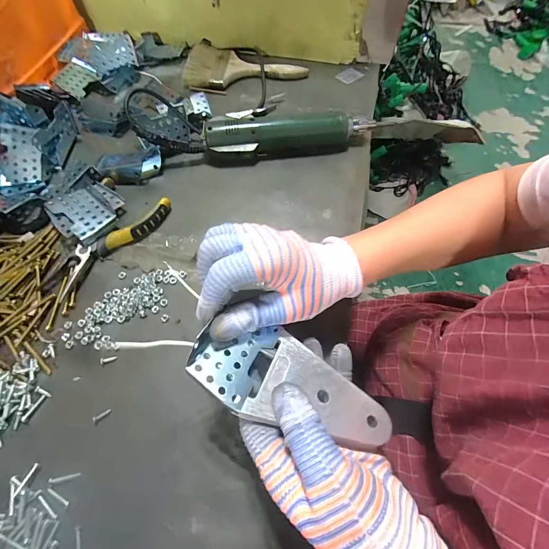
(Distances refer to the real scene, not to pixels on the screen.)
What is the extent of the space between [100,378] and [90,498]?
89 mm

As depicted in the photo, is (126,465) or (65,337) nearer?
(126,465)

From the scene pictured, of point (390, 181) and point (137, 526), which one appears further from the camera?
point (390, 181)

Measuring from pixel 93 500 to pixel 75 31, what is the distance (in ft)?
2.159

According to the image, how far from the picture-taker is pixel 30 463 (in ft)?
0.804

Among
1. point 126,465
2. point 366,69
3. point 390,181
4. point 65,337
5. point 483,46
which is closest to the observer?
point 126,465

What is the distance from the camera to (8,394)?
10.55 inches

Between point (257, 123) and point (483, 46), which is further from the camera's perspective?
point (483, 46)

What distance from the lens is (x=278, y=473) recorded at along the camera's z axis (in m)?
0.179

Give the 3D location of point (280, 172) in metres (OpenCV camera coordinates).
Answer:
(0.008, -0.131, 0.398)

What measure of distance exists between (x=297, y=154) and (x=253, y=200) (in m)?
0.099

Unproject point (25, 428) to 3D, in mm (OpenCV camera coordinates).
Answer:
(-206, 127, 257)

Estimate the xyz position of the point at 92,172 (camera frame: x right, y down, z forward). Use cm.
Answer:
(-22.4, -12.6, 38.2)

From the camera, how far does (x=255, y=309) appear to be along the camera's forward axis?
0.219 meters

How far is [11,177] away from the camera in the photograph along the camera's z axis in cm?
37.4

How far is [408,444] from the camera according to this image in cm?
29.6

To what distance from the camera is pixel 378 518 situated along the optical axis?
0.504 ft

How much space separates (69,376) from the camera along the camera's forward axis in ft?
0.910

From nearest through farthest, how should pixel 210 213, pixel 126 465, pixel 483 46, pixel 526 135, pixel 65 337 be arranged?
1. pixel 126 465
2. pixel 65 337
3. pixel 210 213
4. pixel 526 135
5. pixel 483 46

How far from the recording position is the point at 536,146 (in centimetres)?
158.3

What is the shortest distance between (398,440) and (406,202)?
1.238 metres

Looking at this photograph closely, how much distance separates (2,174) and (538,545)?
0.560m

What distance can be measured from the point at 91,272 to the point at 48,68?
1.210ft
